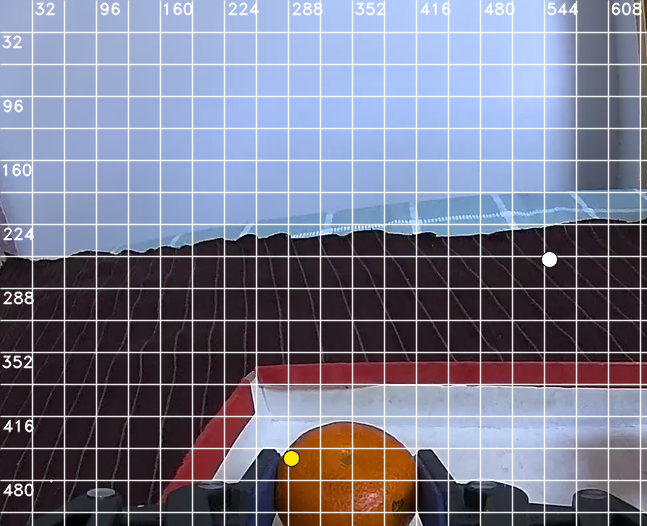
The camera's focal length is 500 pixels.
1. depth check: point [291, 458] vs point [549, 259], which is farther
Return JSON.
{"value": "point [549, 259]"}
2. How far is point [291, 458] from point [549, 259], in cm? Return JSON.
{"value_cm": 30.7}
